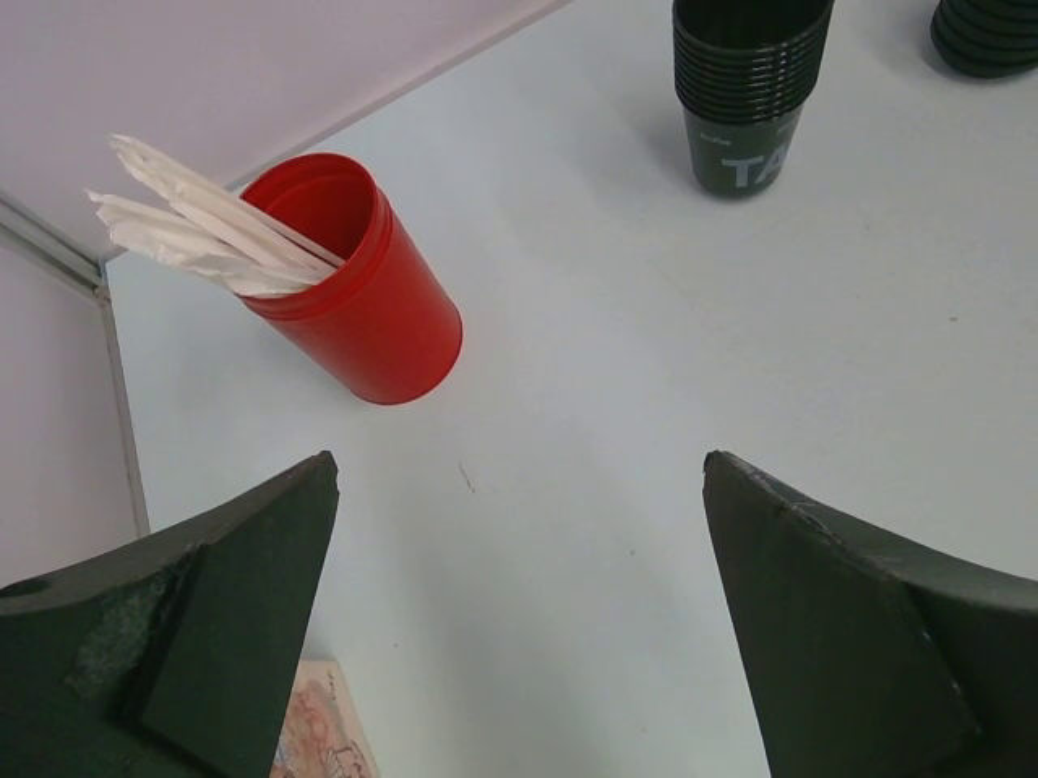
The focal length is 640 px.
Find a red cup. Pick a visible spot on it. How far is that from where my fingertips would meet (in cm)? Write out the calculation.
Where the fingertips would meet: pixel (516, 469), depth ≈ 14.9 cm
Red cup: pixel (380, 323), depth ≈ 39.2 cm
Ahead = object depth − fingertip depth = 39.2 − 14.9 = 24.3 cm
Right of the fingertips ≈ -8.8 cm
Down from the fingertips ≈ -6.2 cm
Straight-line distance = √(ahead² + right² + down²) = √(24.3² + (-8.8)² + (-6.2)²) = 26.6 cm
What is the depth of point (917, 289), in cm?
42.2
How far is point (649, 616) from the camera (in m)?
0.384
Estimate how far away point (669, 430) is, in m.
0.426
